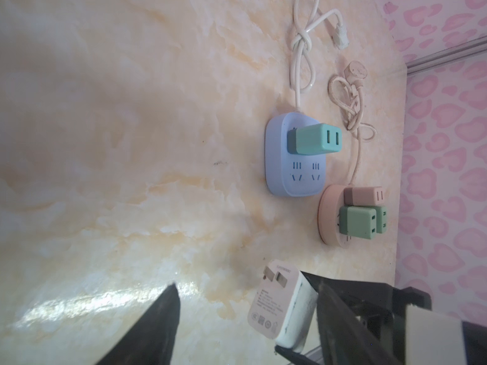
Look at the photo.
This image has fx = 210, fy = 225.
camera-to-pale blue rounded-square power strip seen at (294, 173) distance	25.2 cm
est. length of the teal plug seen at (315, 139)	5.9 cm
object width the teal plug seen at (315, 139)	2.9 cm
